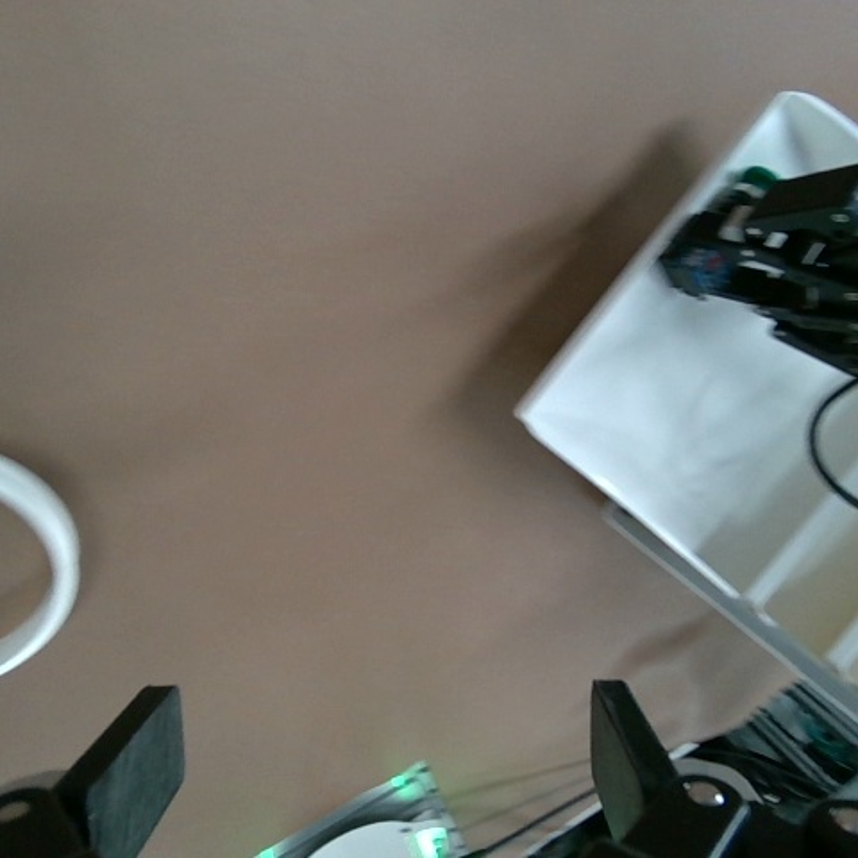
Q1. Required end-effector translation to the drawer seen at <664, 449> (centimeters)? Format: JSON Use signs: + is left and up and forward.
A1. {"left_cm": -17.1, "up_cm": 2.5, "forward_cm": 32.7}

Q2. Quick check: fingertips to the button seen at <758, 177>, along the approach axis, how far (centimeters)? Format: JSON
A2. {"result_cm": 26.0}

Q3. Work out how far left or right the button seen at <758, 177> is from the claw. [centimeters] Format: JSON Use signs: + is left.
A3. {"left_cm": -20.1}

